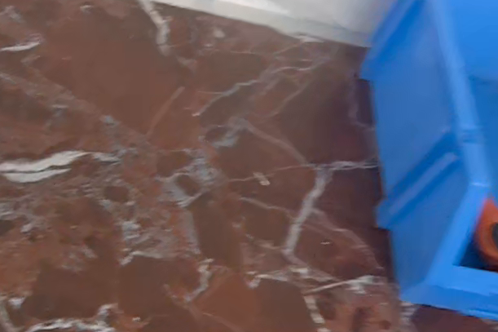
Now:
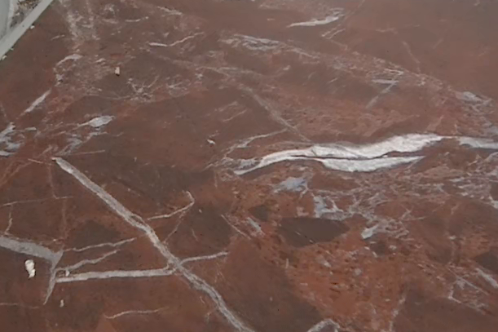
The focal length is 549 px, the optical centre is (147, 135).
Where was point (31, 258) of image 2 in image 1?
out of view
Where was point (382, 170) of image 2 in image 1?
[43, 181]
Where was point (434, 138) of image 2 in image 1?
[80, 154]
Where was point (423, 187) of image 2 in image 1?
[65, 192]
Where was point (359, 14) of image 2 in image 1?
[52, 40]
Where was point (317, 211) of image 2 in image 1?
out of view
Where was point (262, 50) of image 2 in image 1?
out of view
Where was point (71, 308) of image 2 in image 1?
out of view
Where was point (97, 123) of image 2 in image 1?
out of view
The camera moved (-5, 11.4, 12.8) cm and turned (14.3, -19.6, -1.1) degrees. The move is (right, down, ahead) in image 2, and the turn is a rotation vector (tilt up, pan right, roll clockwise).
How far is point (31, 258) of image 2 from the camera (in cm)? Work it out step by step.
In image 1: out of view, so can't triangulate
Estimated depth ≈ 24.0 cm
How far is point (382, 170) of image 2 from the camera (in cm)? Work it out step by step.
In image 1: (43, 181)
Lens distortion: small
Corrected for the turn = (43, 181) rotated by (-14.3, 19.6, 1.1) degrees = (231, 325)
Disparity in y = 325 − 170 = 155 px
Pixels from centre = 325 − 135 = 190 px
Depth = (focal length × move down − pixels from centre × move ahead) / disparity = (549 × 11.4 − 190 × 12.8) / 155 = (6258.6 − 2432) / 155 = 3826.6 / 155 = 24.7 cm
